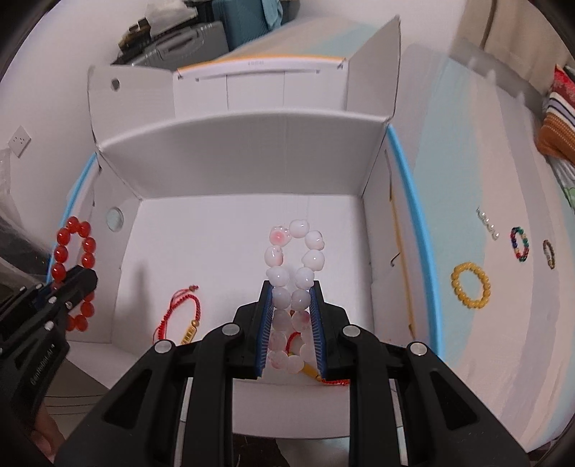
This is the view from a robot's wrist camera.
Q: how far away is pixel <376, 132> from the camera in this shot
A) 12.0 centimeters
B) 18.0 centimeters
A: B
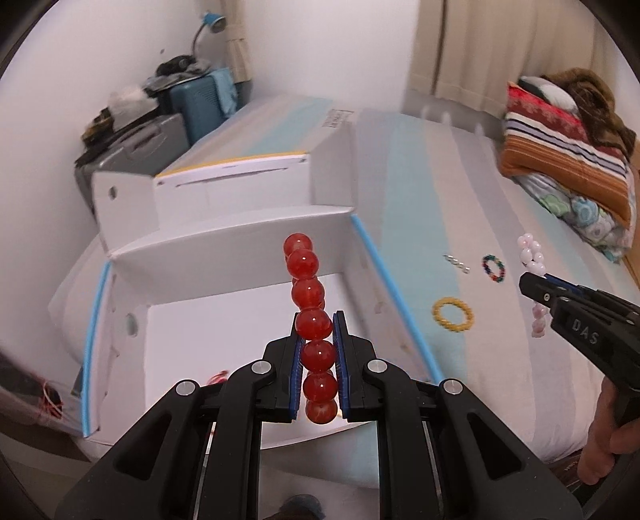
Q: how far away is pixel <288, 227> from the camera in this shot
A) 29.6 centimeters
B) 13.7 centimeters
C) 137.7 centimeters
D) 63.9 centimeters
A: A
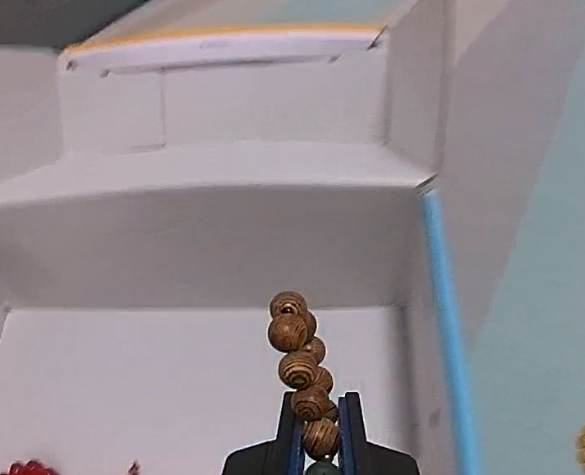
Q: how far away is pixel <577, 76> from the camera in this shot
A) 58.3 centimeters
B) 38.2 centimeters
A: A
